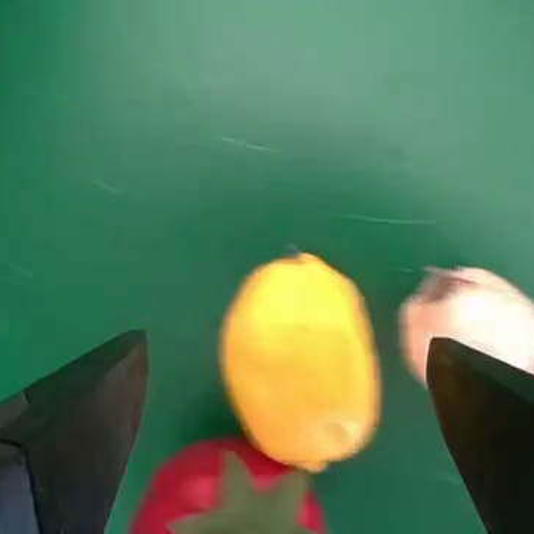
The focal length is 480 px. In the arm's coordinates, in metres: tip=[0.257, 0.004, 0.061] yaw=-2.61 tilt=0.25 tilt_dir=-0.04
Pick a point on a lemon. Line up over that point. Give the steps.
Lemon: at (301, 361)
Spot straight below the gripper: (306, 313)
Error right in the image ~ -0.001 m
Error up in the image ~ -0.013 m
Image right, in the arm's axes = (cos(yaw), sin(yaw)) = (cos(-2.61), sin(-2.61)) = (-0.862, -0.507)
Image up, in the arm's axes = (-sin(yaw), cos(yaw)) = (0.507, -0.862)
Move = error right * image right + error up * image up = -0.001 * (-0.862, -0.507) + (-0.013) * (0.507, -0.862) = (-0.006, 0.012) m
New position = tip + move = (0.257, 0.004) + (-0.006, 0.012) = (0.251, 0.016) m
Distance to move = sqrt((-0.006)**2 + 0.012**2) = 0.013 m
Lined up before the move (within 0.02 m)? 0.013 < 0.02, so yes
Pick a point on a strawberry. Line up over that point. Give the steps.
Strawberry: at (223, 497)
Spot straight below the gripper: (306, 313)
Error right in the image ~ -0.023 m
Error up in the image ~ -0.057 m
Image right, in the arm's axes = (cos(yaw), sin(yaw)) = (cos(-2.61), sin(-2.61)) = (-0.862, -0.507)
Image up, in the arm's axes = (-sin(yaw), cos(yaw)) = (0.507, -0.862)
Move = error right * image right + error up * image up = -0.023 * (-0.862, -0.507) + (-0.057) * (0.507, -0.862) = (-0.009, 0.061) m
New position = tip + move = (0.257, 0.004) + (-0.009, 0.061) = (0.248, 0.065) m
Distance to move = sqrt((-0.009)**2 + 0.061**2) = 0.062 m
Lined up before the move (within 0.02 m)? 0.062 >= 0.02, so no
